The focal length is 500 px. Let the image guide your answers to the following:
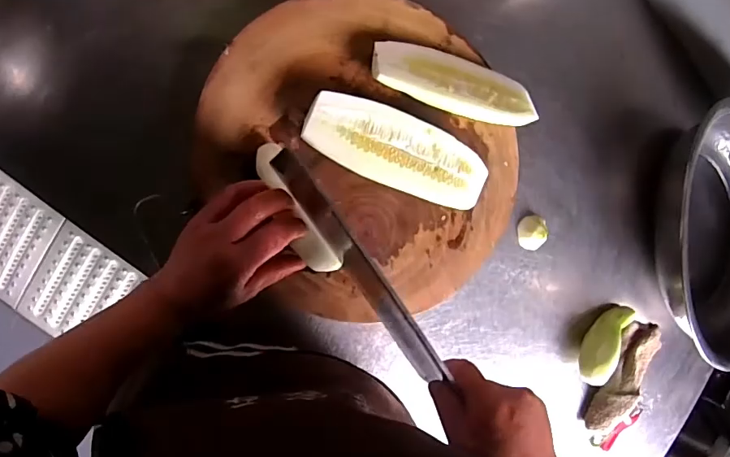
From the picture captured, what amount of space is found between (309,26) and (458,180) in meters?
0.201

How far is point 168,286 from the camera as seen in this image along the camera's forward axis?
37.6 centimetres

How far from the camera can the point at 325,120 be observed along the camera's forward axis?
0.429 m

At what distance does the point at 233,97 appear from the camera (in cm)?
43.5

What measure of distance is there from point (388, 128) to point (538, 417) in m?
0.274

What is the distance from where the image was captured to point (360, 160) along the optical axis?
0.440 m

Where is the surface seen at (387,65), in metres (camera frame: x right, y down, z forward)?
(0.024, -0.153, 0.451)

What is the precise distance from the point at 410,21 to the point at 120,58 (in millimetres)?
296

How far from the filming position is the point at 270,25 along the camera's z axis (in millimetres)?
438

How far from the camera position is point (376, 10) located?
470 mm

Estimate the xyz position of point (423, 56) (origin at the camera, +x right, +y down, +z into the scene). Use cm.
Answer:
(6.0, -16.8, 46.6)

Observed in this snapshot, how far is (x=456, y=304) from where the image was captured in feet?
1.855

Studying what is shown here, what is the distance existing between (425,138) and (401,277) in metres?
0.137

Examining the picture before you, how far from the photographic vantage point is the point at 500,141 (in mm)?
522

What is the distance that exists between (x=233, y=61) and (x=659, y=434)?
879 millimetres

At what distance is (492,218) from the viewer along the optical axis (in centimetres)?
52.4

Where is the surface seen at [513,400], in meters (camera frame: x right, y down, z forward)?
(0.106, 0.115, 0.322)

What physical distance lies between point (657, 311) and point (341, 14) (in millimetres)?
627

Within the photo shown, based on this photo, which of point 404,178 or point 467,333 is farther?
point 467,333
